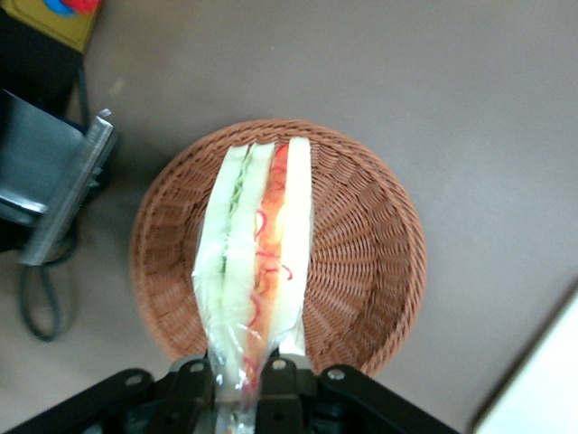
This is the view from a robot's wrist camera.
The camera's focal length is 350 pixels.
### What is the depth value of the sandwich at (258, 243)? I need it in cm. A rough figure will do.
The camera is 14 centimeters from the sandwich at (258, 243).

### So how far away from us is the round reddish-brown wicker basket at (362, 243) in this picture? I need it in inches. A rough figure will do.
Roughly 15 inches.

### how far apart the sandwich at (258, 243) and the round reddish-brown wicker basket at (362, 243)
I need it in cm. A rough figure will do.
The distance is about 26 centimeters.

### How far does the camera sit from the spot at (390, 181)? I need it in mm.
It's about 330 millimeters away.

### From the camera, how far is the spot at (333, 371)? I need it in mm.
106 millimeters from the camera.

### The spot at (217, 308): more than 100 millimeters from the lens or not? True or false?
true

